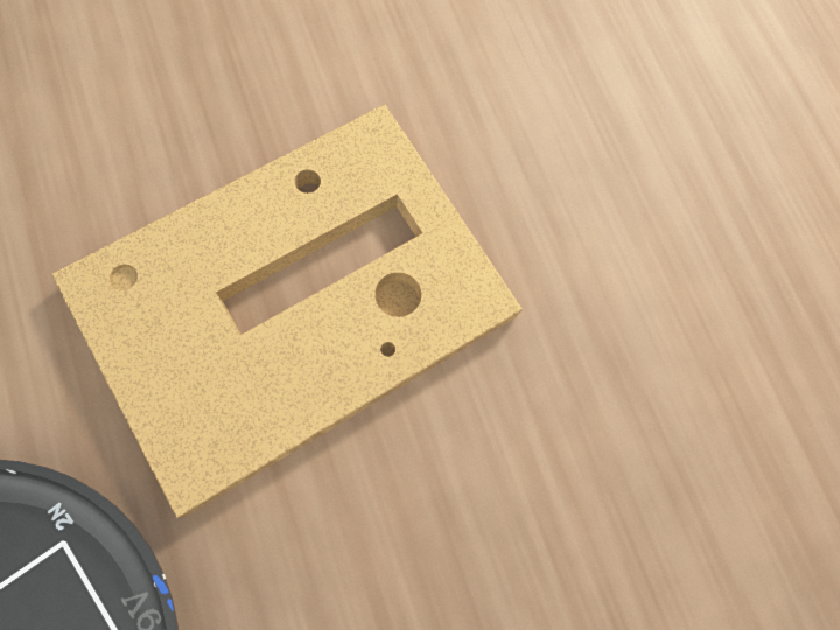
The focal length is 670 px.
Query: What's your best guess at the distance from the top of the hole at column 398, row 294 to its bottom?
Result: 1.3 centimeters
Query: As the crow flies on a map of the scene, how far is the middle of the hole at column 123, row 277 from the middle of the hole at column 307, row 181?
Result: 8.6 centimeters
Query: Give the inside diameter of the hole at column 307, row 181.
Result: 1.1 centimeters
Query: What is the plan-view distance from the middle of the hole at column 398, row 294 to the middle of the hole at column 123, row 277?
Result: 11.3 centimeters
